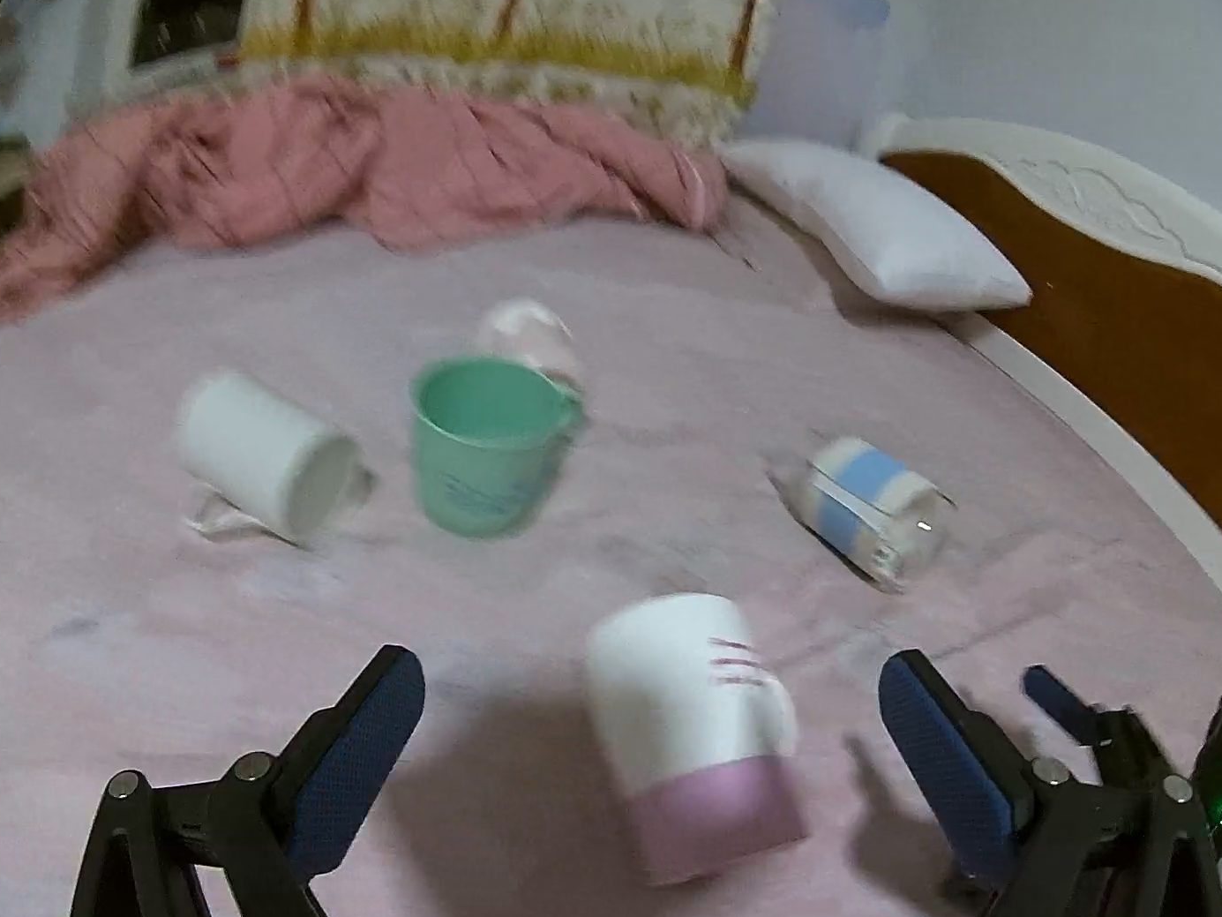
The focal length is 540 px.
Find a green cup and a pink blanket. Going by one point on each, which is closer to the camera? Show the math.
Green cup: pixel (496, 424), depth ≈ 35.7 cm
Pink blanket: pixel (412, 165), depth ≈ 74.3 cm
Depths: 35.7 < 74.3
Closer: green cup
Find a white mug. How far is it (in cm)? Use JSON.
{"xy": [280, 472], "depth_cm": 24.6}
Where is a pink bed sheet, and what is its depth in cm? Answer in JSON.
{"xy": [485, 818], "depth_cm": 19.3}
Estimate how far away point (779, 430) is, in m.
0.507
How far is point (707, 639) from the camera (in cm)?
20.5
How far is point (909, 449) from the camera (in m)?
0.538
